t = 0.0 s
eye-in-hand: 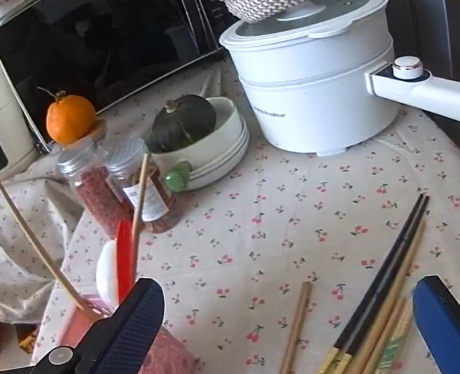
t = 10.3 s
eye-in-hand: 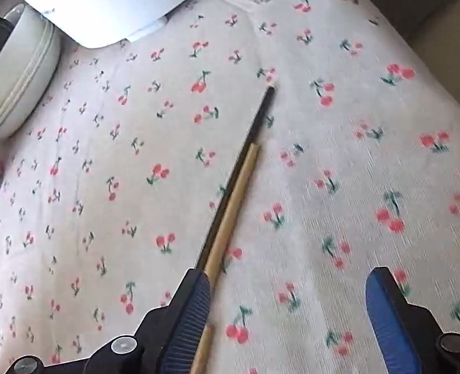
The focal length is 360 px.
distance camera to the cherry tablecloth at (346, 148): 163 mm
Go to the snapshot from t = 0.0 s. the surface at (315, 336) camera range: 279 mm
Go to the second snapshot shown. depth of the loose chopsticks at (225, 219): 179 mm
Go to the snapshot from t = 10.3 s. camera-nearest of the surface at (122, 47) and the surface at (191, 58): the surface at (191, 58)
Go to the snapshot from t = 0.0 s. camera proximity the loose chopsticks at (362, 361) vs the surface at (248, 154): the loose chopsticks at (362, 361)
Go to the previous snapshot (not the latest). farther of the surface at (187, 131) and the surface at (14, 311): the surface at (14, 311)
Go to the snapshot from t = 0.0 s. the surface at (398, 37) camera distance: 521 mm
